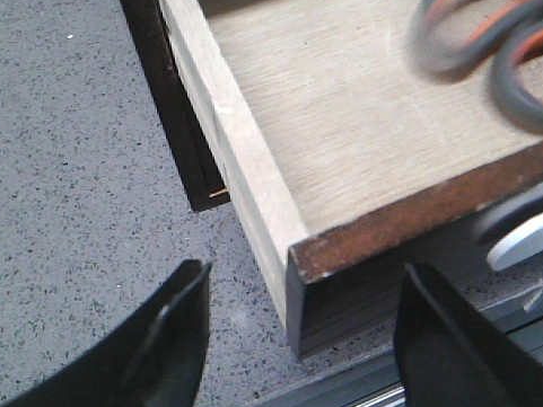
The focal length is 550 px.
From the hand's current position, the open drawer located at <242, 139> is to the left.
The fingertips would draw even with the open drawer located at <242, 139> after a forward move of 5 cm.
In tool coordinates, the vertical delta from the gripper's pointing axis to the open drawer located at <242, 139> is 2 cm up.
